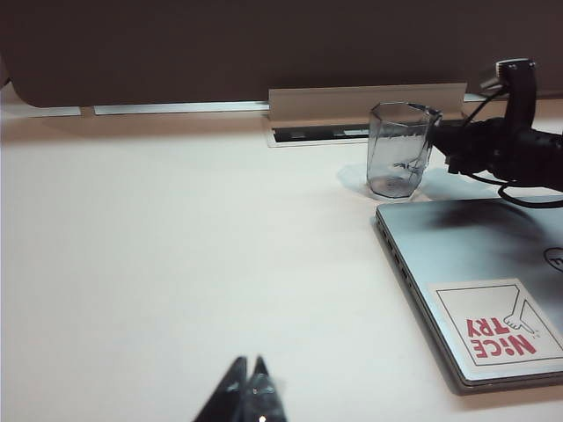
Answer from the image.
The distance separating the round Dell logo from the fingertips is 16 inches.
Aligning the TCP with the cup requires a shift to the right.
From the fingertips, the distance to the laptop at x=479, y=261 comes to 14 inches.
To be level with the cup, the gripper must still advance 15 inches.
